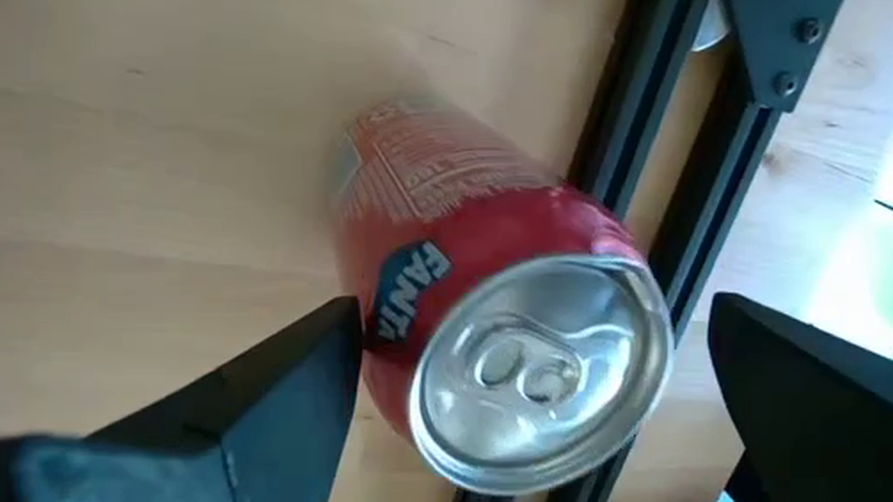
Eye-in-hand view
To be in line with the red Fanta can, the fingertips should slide 0.9 cm to the left.
